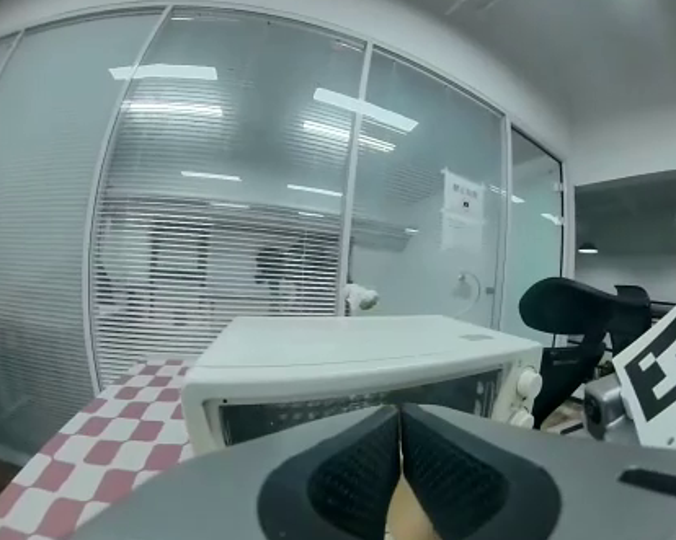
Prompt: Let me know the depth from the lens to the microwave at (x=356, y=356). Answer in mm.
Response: ~247 millimetres

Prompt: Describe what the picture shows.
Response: A dark gripper points toward a white countertop oven beside a red-and-white checkered surface, with glass partitions and blinds behind it and a black office chair to the right.

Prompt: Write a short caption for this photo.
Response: A white countertop oven sits in front of a glass-walled office.

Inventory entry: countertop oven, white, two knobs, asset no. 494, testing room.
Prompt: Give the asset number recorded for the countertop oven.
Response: Asset no. 494

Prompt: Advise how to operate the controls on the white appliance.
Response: Grip a knob and turn it gently.

